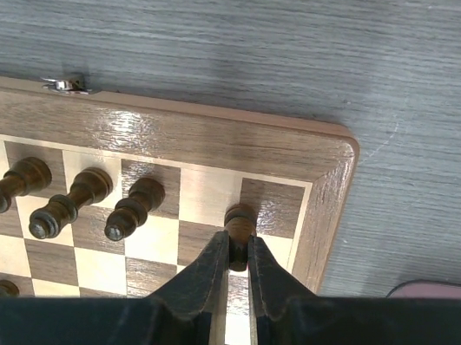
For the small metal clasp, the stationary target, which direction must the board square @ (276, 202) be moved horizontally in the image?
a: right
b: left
b
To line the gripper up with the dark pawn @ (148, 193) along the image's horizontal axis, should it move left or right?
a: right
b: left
b
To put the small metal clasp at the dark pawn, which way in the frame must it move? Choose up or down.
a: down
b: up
a
